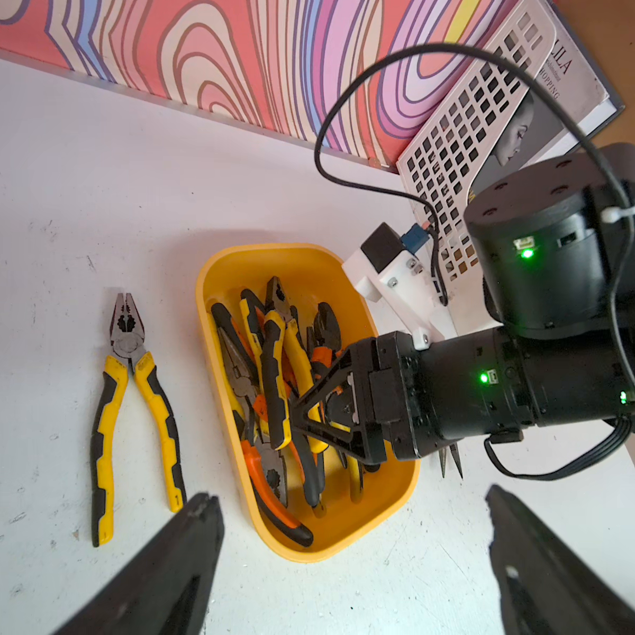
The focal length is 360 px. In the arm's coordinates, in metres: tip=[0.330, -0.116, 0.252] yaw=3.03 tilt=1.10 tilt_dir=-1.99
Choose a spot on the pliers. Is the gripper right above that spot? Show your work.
Pliers: pixel (128, 355)
Spot straight below the gripper: (194, 534)
Gap right in the image ≈ -0.077 m
Gap up in the image ≈ 0.115 m
Image right, in the arm's axes = (cos(yaw), sin(yaw)) = (cos(3.03), sin(3.03)) = (-0.994, 0.111)
Image up, in the arm's axes = (-sin(yaw), cos(yaw)) = (-0.111, -0.994)
Move = gap right × image right + gap up × image up = -0.077 × (-0.994, 0.111) + 0.115 × (-0.111, -0.994) = (0.064, -0.123) m
Target = tip + move = (0.330, -0.116) + (0.064, -0.123) = (0.394, -0.239) m
Distance to move = √(0.064² + (-0.123)²) = 0.139 m
Lined up (within 0.02 m)? 0.139 ≥ 0.02, so no
